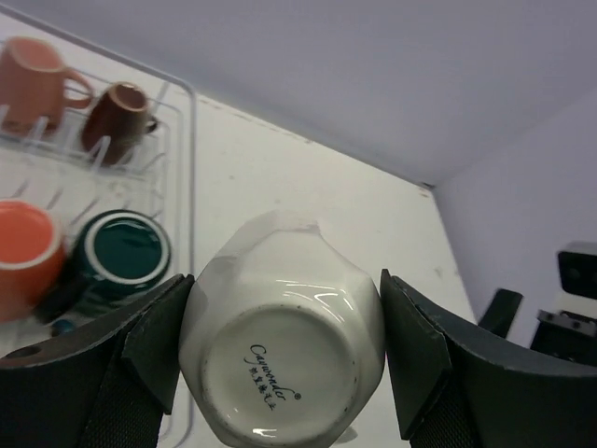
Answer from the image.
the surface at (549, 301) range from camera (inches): 31.1
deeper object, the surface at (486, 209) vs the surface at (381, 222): surface at (486, 209)
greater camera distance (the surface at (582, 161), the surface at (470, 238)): surface at (470, 238)
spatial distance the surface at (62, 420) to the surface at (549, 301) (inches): 36.8
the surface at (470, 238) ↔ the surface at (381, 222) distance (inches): 12.6
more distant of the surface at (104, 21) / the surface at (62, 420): surface at (104, 21)
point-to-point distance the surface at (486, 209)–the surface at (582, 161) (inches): 8.9
